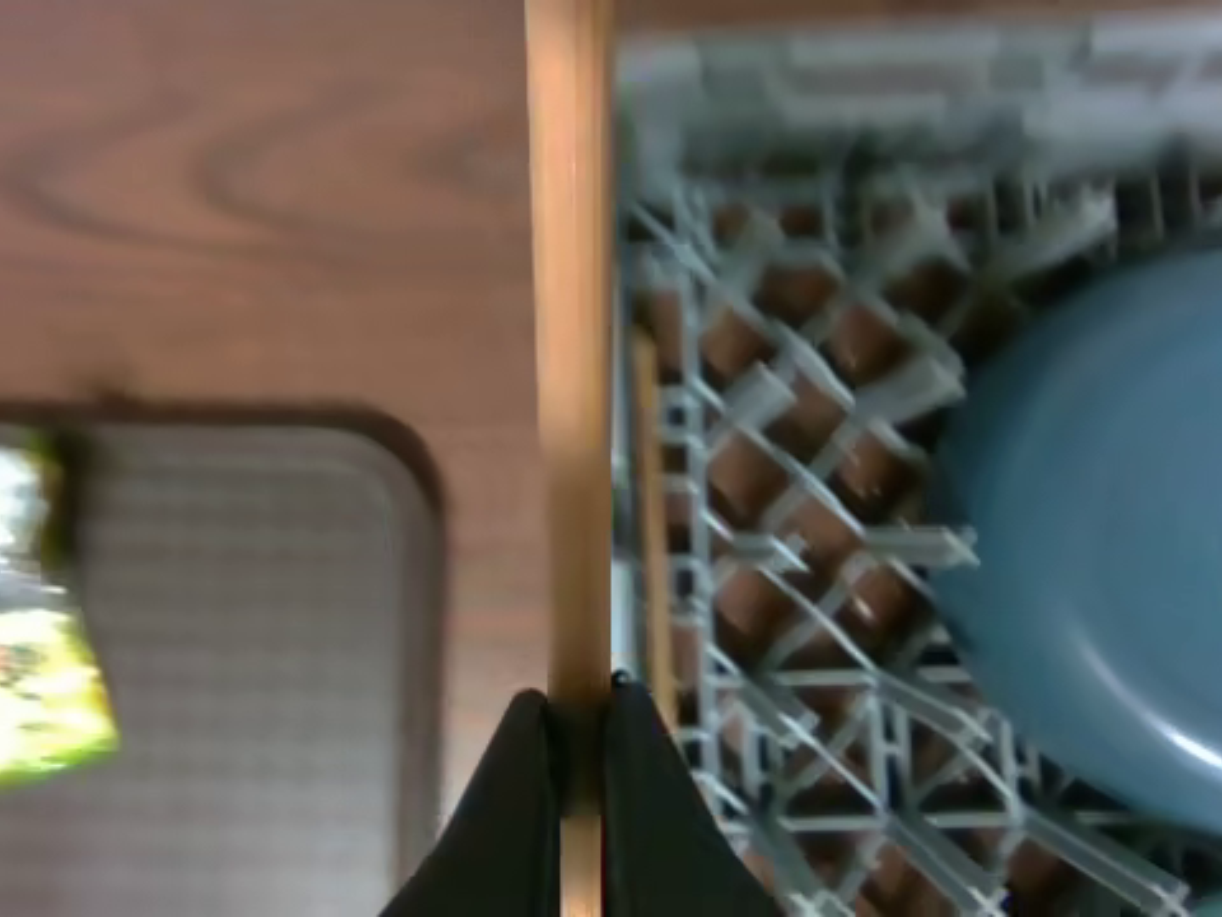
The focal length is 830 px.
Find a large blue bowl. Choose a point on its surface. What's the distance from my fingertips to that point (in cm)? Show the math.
Where the fingertips would meet: at (560, 758), depth ~ 9.5 cm
Large blue bowl: at (1162, 454), depth ~ 24.4 cm
Forward = object depth - fingertip depth = 24.4 - 9.5 = 14.9 cm
Right of the fingertips ~ 17.9 cm
Down from the fingertips ~ -3.5 cm
Distance = sqrt(forward**2 + right**2 + down**2) = sqrt(14.9**2 + 17.9**2 + (-3.5)**2) = 23.6 cm
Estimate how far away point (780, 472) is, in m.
0.347
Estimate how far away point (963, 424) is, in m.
0.290
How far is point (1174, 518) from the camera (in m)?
0.241
